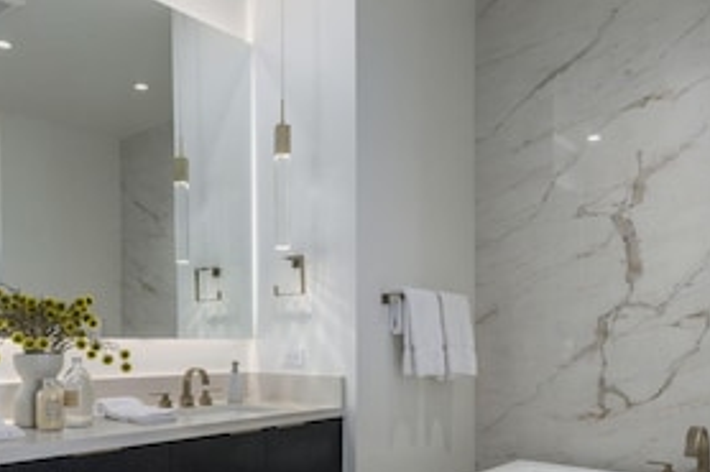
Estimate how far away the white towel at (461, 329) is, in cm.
291.6
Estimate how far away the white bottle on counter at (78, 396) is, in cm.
217.8
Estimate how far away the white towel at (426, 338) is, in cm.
274.4
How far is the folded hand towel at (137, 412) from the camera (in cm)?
216.7
